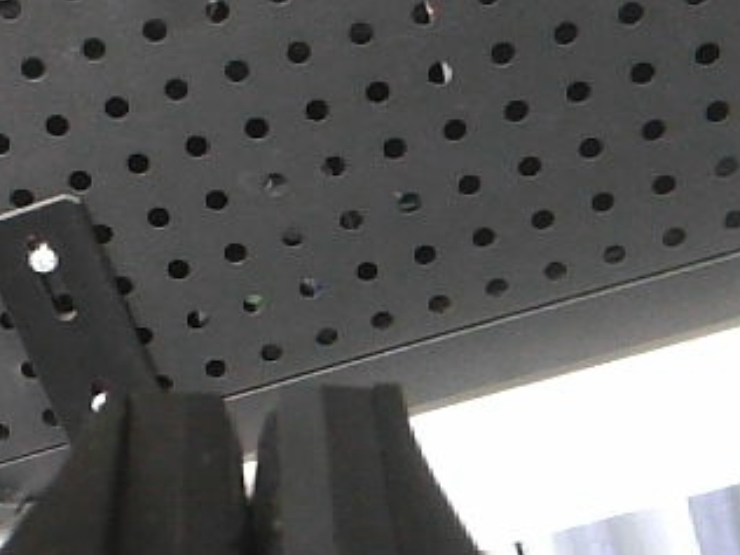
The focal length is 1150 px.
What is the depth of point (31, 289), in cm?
29.8
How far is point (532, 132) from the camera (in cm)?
28.6
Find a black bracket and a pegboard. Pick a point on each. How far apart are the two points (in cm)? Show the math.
Black bracket: pixel (50, 270), depth ~ 29.7 cm
Pegboard: pixel (497, 8), depth ~ 27.4 cm
Difference in the image plane ~ 12.8 cm
Depth difference = 29.7 - 27.4 = 2.3 cm
Straight-line distance = sqrt(difference in the image plane**2 + depth difference**2) = sqrt(12.8**2 + 2.3**2) = 13.0 cm
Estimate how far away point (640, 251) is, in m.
0.300
